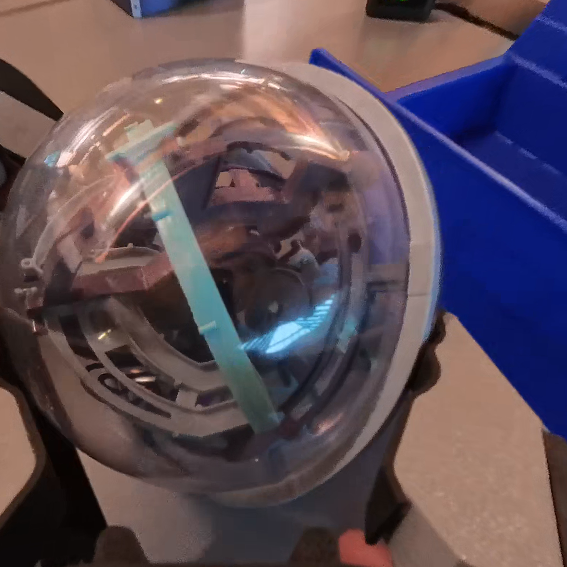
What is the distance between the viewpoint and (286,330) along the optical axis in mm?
104

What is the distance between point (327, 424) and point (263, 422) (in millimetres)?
18

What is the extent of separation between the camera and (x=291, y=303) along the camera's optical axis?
0.346 feet

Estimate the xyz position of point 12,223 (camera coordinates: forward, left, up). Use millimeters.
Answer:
(105, 81, 18)

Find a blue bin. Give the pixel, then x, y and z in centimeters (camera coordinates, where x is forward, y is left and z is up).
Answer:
(554, 217), at (17.2, -9.9, 2.2)

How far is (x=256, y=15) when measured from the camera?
1.738 ft

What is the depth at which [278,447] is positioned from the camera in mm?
103

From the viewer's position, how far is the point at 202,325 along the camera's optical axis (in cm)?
9.3

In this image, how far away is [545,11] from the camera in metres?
0.353

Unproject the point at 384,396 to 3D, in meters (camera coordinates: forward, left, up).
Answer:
(0.107, -0.026, -0.031)

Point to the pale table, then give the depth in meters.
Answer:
(279, 25), 0.516 meters

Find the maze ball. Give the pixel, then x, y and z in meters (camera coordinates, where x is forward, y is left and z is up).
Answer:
(213,281), at (0.096, 0.018, 0.000)

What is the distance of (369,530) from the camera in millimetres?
76

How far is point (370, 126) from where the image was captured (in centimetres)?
12.5

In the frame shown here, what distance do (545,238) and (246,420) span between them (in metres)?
0.145
